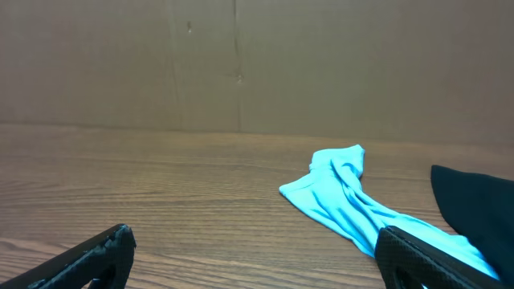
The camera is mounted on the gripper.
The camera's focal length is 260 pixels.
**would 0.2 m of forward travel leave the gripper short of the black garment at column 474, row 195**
yep

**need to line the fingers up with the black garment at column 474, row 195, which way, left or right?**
right

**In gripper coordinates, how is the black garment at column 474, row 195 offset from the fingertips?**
right 0.332 m, down 0.164 m, forward 0.255 m

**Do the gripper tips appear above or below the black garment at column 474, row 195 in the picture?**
below

